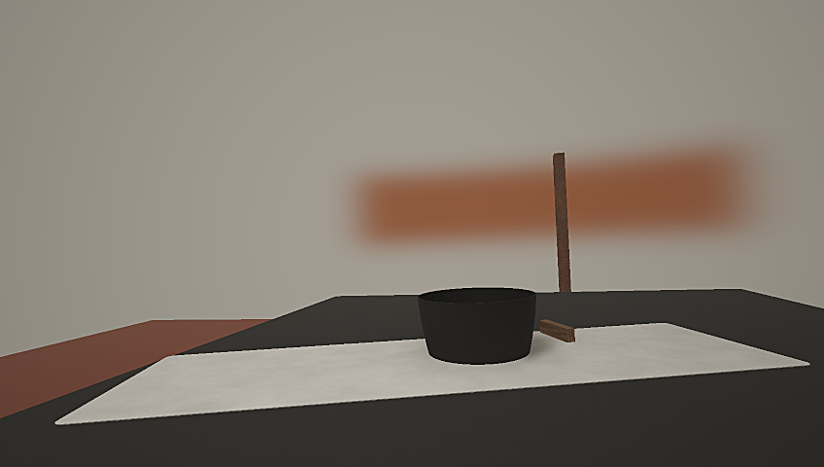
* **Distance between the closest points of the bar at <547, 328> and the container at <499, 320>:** 0.048 m
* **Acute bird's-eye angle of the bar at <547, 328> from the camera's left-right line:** 77°
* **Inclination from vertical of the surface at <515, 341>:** 11°
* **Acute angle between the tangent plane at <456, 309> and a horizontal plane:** 86°
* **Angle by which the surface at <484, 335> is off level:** 81°
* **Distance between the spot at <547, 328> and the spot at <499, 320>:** 0.156 m
